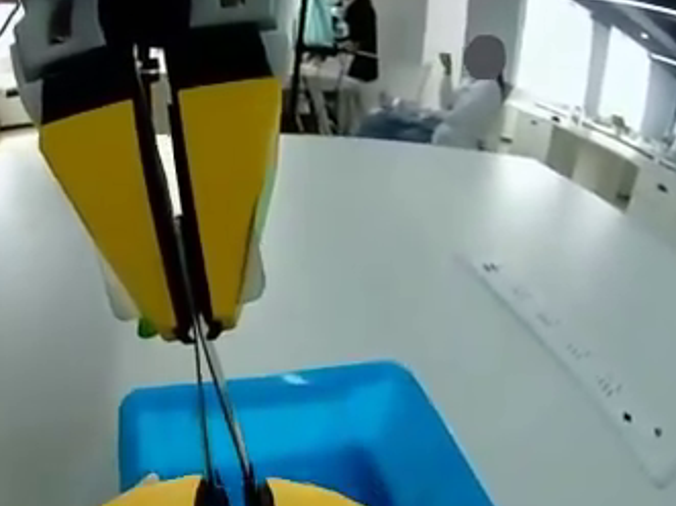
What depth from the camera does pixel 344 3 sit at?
70.21 inches

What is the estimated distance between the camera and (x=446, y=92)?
6.638ft

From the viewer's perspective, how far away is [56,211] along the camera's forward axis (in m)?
0.379

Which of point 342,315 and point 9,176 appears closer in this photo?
point 342,315

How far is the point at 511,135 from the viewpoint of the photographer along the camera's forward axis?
2.970 metres

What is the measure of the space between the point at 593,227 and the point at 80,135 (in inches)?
28.52

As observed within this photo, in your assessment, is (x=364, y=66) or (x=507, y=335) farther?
(x=364, y=66)

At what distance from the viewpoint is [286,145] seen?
0.700 m

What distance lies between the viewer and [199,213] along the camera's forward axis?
7.3 centimetres

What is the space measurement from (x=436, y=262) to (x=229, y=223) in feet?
1.129

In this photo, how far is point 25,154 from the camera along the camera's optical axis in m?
0.547

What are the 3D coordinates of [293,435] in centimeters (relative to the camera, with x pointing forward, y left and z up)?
(17.9, 1.8, -8.1)

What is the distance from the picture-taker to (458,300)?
34.5 cm

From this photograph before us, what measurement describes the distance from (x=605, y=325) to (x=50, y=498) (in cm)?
44.3

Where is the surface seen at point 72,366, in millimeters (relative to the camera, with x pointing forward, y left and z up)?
(206, 150, -65)

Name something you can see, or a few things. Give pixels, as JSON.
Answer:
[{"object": "tweezers", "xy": [217, 400]}]

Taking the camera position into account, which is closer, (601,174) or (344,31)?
(344,31)

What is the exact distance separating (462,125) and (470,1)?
6.880ft
